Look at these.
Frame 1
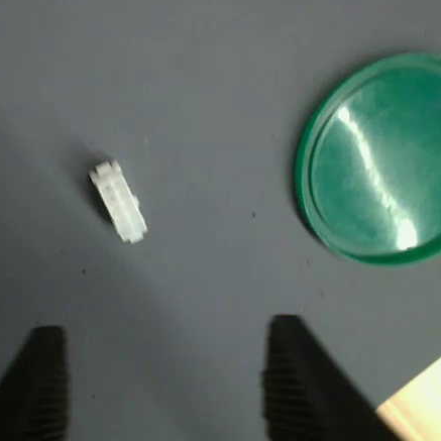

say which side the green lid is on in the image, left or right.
right
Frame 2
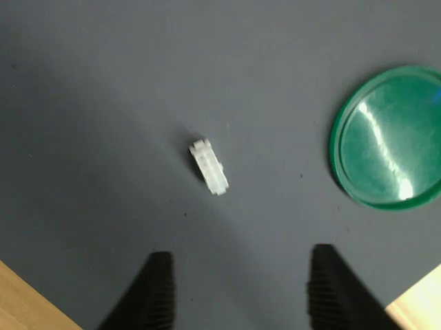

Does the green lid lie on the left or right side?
right
